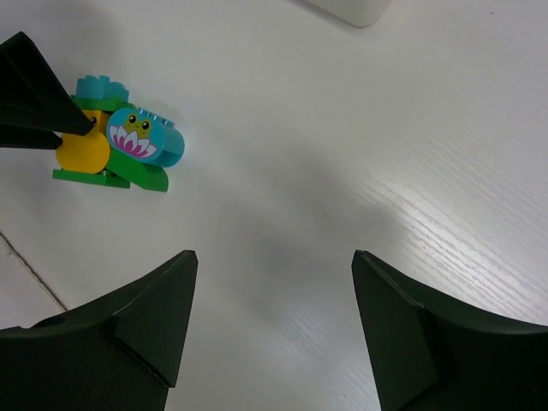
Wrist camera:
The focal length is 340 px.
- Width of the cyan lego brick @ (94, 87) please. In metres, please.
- around 0.023 metres
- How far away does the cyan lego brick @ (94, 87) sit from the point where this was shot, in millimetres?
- around 304 millimetres
